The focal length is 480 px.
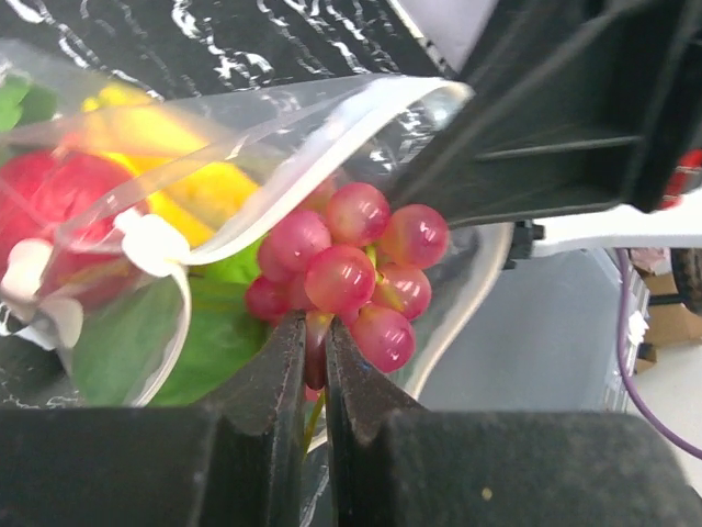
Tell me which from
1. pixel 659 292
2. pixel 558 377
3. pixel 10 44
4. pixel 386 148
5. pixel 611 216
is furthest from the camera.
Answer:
pixel 659 292

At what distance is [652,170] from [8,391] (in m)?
0.37

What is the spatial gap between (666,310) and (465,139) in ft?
8.17

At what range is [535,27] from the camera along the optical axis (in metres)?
0.13

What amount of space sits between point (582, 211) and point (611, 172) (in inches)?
0.57

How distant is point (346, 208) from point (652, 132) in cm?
9.3

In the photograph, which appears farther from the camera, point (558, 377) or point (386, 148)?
point (558, 377)

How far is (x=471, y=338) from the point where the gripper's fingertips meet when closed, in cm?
49.2

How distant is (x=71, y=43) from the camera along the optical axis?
35.1cm

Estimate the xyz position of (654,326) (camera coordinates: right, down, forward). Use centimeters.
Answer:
(139.3, 29.1, 225.1)

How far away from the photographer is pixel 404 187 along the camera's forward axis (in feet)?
0.47

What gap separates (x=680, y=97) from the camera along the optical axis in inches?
5.32

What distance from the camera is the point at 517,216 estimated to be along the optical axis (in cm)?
15.5

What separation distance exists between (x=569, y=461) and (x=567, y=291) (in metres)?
0.81

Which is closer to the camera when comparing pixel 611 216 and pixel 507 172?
pixel 507 172

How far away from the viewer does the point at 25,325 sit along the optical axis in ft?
1.02

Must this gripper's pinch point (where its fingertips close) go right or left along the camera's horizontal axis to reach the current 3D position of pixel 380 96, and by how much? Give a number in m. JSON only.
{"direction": "right", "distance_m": 0.019}

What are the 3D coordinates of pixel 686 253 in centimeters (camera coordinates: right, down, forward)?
(95.7, -2.9, 140.5)

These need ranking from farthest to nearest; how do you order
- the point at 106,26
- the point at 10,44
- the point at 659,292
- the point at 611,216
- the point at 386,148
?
the point at 659,292
the point at 611,216
the point at 106,26
the point at 10,44
the point at 386,148

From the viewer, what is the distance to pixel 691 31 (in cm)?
12.6

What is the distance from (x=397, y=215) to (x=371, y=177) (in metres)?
0.02

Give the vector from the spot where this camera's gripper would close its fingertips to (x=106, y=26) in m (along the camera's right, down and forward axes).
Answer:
(-0.185, -0.210, 0.220)

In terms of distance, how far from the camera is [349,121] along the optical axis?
0.12 metres

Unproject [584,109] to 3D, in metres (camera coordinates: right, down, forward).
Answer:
(0.070, -0.046, 0.147)

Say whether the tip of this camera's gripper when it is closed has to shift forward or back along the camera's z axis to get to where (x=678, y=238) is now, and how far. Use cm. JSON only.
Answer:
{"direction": "forward", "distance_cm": 26.2}

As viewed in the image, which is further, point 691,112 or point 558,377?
point 558,377

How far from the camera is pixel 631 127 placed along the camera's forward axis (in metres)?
0.14
